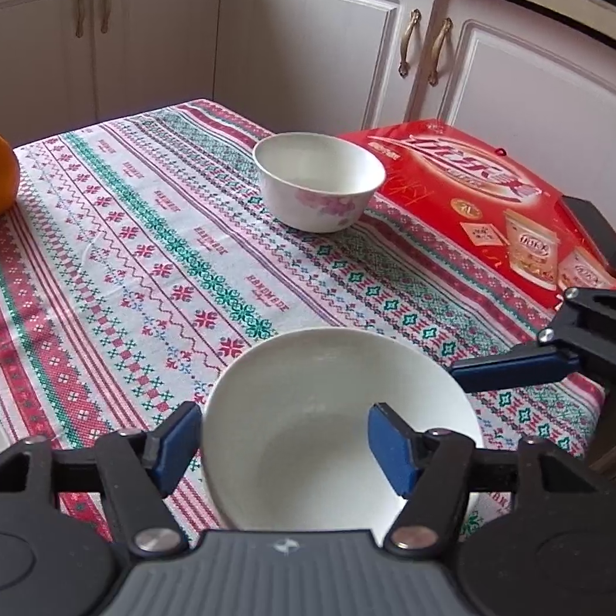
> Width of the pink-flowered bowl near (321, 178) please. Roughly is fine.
Approximately 9 cm
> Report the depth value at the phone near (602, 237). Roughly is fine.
Approximately 46 cm
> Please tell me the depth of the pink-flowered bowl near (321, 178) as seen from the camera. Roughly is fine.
Approximately 39 cm
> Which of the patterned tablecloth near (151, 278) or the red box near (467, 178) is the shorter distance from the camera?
The patterned tablecloth
